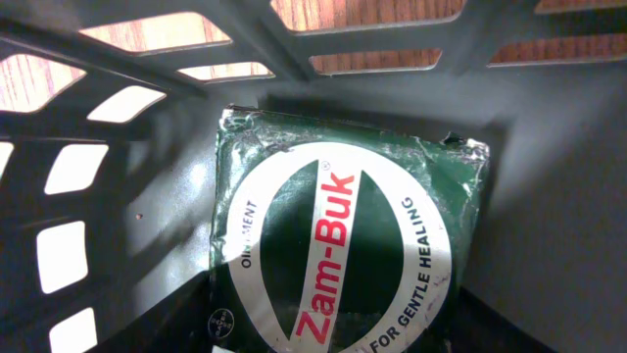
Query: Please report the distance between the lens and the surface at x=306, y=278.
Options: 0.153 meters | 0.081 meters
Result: 0.081 meters
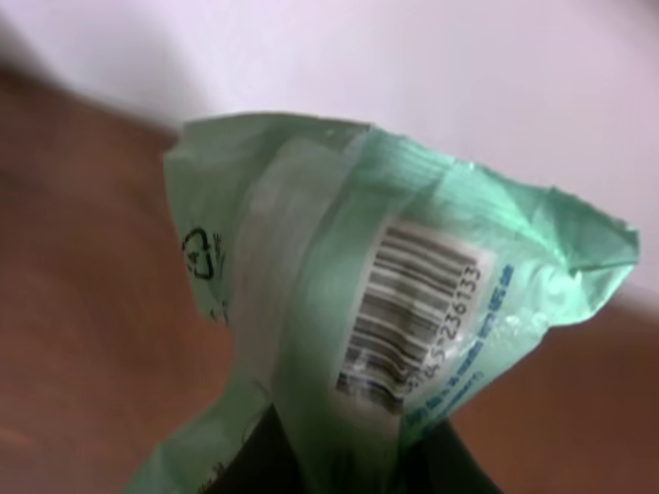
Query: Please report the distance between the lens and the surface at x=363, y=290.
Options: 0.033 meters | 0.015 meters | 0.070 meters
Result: 0.070 meters
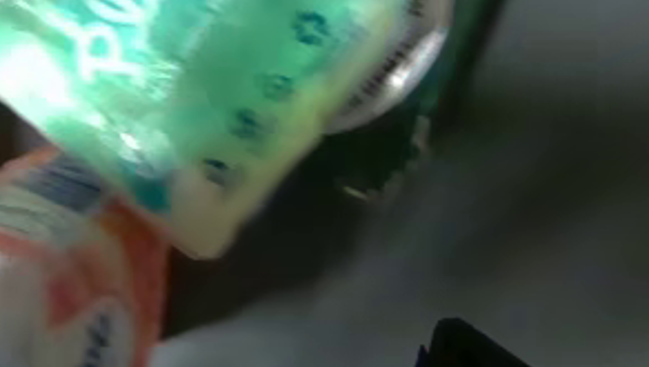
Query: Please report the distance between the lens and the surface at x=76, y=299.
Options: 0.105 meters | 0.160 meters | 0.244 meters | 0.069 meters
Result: 0.105 meters
